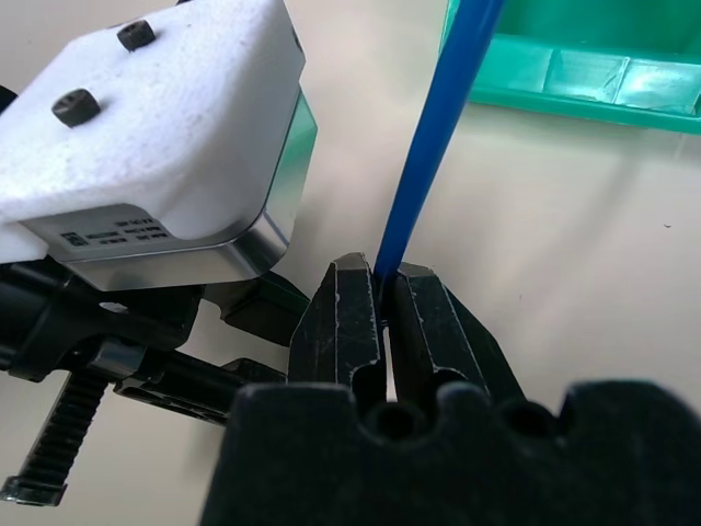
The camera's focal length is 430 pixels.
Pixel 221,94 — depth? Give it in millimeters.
It's 56 millimeters away.
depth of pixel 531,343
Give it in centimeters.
Depth: 16.6 centimeters.
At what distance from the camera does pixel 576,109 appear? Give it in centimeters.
18.7 centimeters or so.
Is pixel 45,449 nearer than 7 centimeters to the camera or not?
no
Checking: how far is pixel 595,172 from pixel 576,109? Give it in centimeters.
Estimated: 3.0 centimeters.
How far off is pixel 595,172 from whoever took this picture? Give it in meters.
0.195 meters from the camera.
